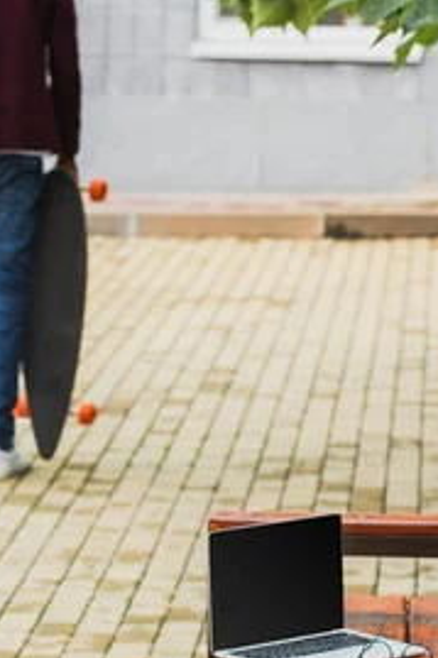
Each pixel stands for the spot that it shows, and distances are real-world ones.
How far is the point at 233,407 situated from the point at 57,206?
7.62ft

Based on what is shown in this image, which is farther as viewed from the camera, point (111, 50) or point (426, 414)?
point (111, 50)

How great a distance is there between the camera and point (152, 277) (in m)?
20.8

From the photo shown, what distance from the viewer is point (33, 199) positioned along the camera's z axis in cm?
1294

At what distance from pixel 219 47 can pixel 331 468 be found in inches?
476

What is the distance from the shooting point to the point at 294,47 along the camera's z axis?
25096mm

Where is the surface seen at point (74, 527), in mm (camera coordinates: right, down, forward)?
(-478, 657, 12060)

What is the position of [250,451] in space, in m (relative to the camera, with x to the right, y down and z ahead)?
(0.12, 0.46, 13.81)

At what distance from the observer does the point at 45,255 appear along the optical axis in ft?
42.8

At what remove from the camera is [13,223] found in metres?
12.9

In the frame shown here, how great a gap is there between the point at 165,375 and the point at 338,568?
922cm

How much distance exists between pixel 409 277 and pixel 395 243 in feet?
7.00

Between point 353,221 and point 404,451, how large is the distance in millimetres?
9515

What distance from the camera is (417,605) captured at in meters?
7.74

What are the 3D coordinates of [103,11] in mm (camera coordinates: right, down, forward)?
(-791, -2187, 25106)

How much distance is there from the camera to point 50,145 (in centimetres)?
1285

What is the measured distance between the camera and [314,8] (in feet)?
38.2

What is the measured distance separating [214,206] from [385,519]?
55.4ft

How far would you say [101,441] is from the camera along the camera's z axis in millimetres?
14104

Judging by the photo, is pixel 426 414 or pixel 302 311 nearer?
pixel 426 414

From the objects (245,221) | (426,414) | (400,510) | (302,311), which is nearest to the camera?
(400,510)

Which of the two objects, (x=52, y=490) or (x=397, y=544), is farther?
(x=52, y=490)

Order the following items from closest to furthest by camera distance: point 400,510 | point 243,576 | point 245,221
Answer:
1. point 243,576
2. point 400,510
3. point 245,221
